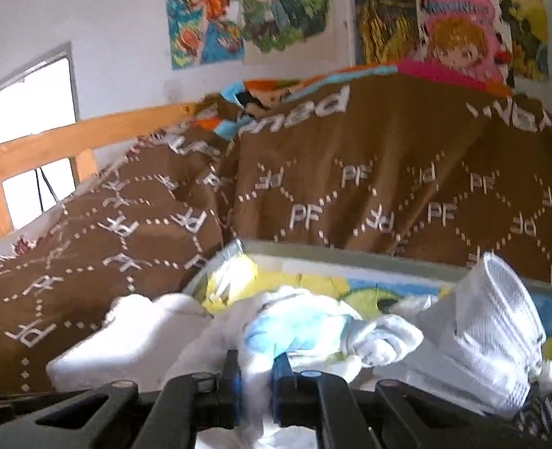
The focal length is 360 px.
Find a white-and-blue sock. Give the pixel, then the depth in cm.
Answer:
(289, 333), 12.1 cm

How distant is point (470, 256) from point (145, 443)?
35.8 centimetres

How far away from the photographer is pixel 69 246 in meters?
0.316

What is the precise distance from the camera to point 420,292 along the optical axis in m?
0.314

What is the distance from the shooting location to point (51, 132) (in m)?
0.474

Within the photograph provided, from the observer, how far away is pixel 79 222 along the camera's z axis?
0.364 meters

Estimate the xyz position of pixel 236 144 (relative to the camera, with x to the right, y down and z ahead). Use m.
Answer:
(-0.061, -0.127, 0.560)

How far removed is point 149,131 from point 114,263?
0.502 m

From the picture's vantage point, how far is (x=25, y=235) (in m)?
0.385

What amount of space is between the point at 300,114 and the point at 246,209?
0.207m

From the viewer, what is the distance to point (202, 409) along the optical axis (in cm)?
8.0

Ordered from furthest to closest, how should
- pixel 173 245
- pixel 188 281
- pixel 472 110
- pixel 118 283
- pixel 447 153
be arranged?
1. pixel 472 110
2. pixel 447 153
3. pixel 173 245
4. pixel 188 281
5. pixel 118 283

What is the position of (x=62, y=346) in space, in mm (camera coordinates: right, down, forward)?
(-139, 76, 198)

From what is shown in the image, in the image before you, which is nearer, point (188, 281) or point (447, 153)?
point (188, 281)

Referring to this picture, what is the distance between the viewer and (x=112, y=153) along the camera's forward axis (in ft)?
2.121

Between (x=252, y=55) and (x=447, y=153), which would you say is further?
(x=252, y=55)

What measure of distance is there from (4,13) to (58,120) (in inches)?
30.52

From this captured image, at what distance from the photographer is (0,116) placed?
146.9cm
